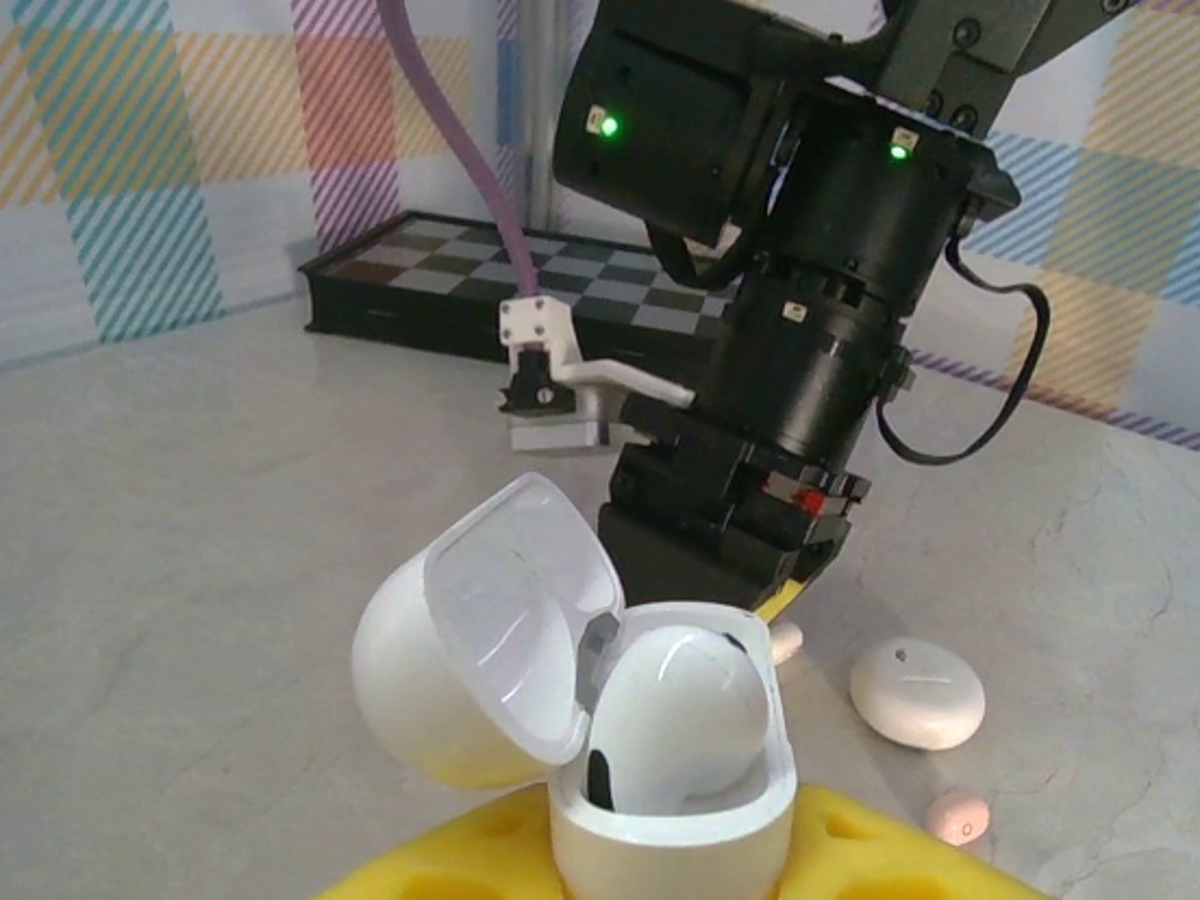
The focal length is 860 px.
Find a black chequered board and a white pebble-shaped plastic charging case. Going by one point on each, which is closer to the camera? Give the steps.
Black chequered board: pixel (422, 261), depth ~ 59.2 cm
White pebble-shaped plastic charging case: pixel (918, 696), depth ~ 30.4 cm
Depths: 30.4 < 59.2
Closer: white pebble-shaped plastic charging case
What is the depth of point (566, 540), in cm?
9.9
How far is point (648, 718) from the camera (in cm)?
7.0
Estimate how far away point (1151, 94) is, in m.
0.579
